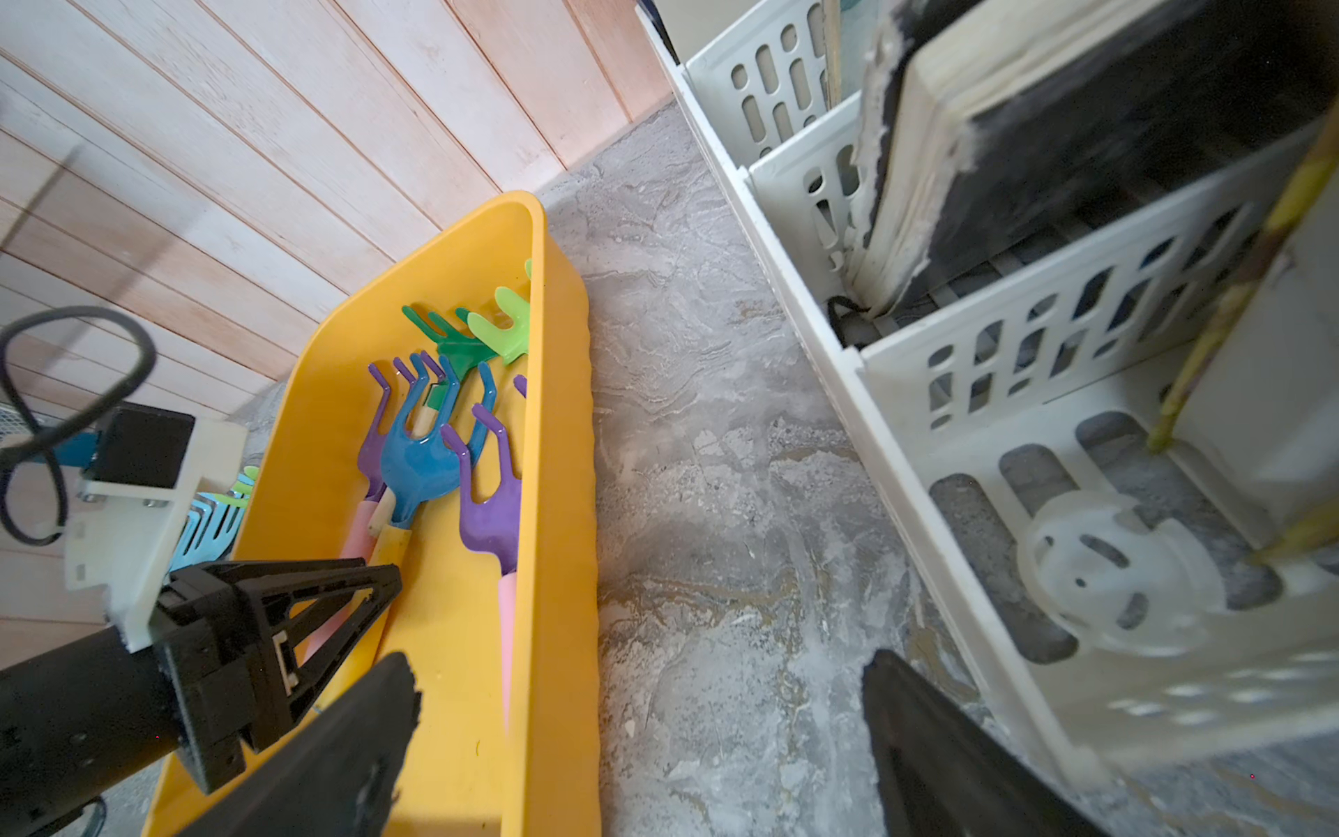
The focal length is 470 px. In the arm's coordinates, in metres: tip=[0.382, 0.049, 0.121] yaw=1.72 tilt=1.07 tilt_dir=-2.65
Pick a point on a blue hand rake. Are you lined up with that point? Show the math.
Blue hand rake: pixel (417, 464)
Where the gripper would land if lowered straight down: (799, 688)
Error right in the picture ≈ -0.230 m
Error up in the picture ≈ 0.125 m
Picture right, in the arm's axes = (cos(yaw), sin(yaw)) = (cos(1.72), sin(1.72)) = (-0.149, 0.989)
Picture up, in the arm's axes = (-sin(yaw), cos(yaw)) = (-0.989, -0.149)
Move = error right · picture right + error up · picture up = -0.230 · (-0.149, 0.989) + 0.125 · (-0.989, -0.149) = (-0.089, -0.246) m
Goal = tip + move = (0.382, 0.049) + (-0.089, -0.246) = (0.293, -0.197) m
Length of the move = √((-0.089)² + (-0.246)²) = 0.262 m
Lined up (within 0.02 m)? 0.262 ≥ 0.02, so no
